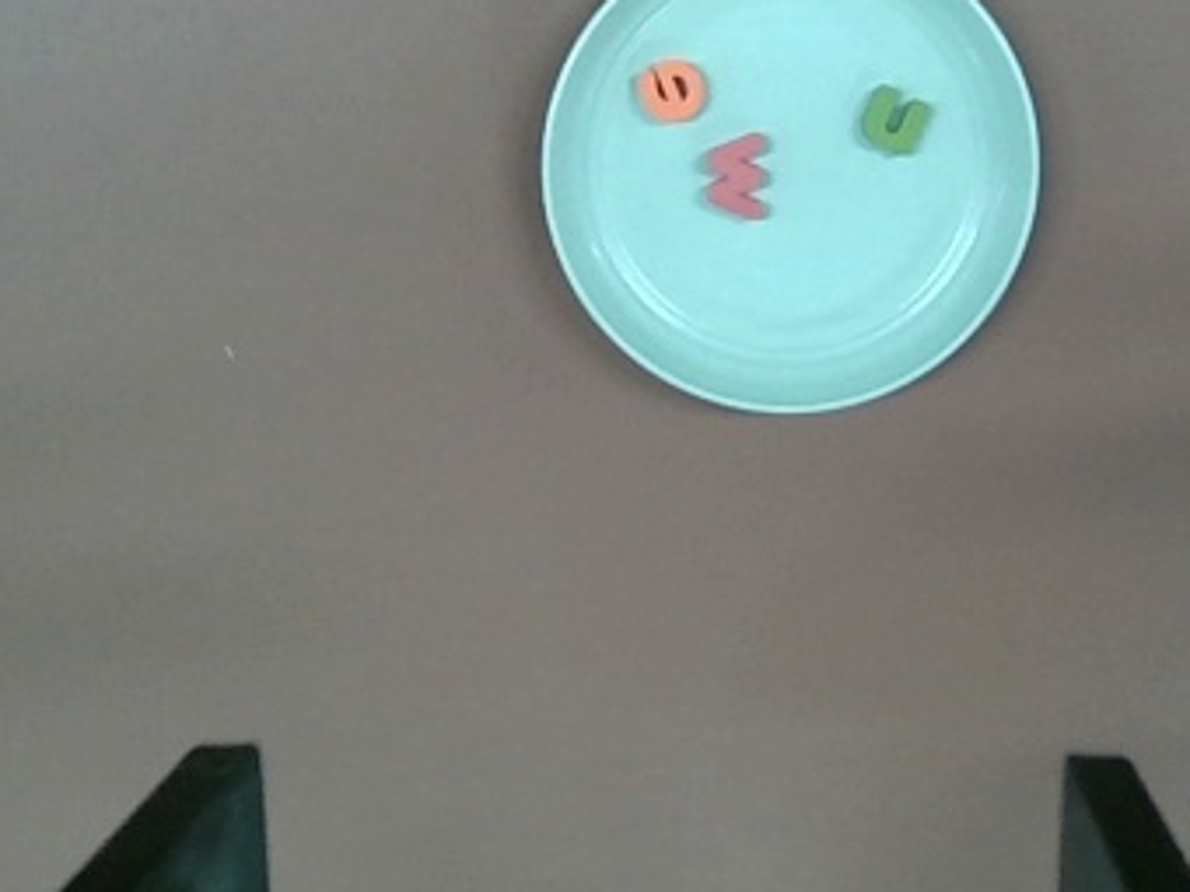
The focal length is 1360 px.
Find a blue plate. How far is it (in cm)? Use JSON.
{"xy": [792, 271], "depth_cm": 57.2}
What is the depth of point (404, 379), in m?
0.58
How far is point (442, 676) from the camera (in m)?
0.61
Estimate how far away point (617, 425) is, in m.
0.59
